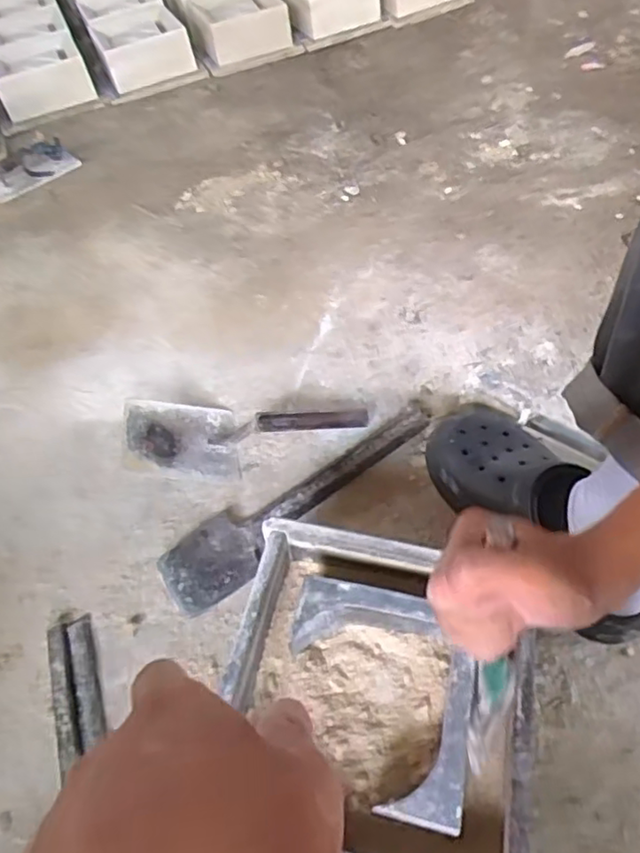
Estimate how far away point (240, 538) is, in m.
0.71
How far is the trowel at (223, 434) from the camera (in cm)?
74.6
